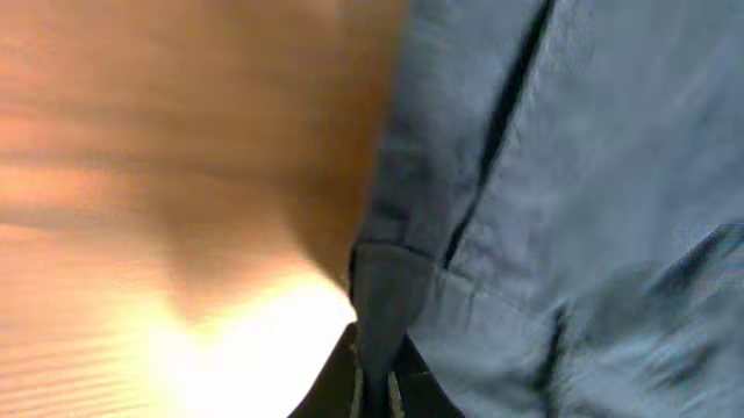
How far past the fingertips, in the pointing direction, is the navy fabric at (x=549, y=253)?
0.095 m.

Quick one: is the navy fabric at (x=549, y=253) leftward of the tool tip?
Nope.

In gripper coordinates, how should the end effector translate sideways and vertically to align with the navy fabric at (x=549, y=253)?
Right 0.091 m, then down 0.035 m.

